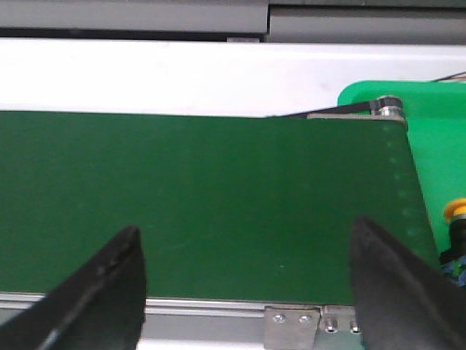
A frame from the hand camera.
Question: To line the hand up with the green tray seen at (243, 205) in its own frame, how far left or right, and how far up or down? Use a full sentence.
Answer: The in-plane displacement from the gripper axis to the green tray seen at (243, 205) amounts to 0.3 cm left and 8.6 cm down.

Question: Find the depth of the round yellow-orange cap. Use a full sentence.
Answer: From the viewpoint of this photo, the round yellow-orange cap is 35.6 cm away.

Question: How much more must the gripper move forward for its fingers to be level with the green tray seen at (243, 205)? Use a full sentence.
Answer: The remaining forward travel before the fingers are even with the green tray seen at (243, 205) is 17.8 cm.

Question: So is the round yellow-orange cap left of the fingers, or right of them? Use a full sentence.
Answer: To line up with the round yellow-orange cap, the gripper must shift right.

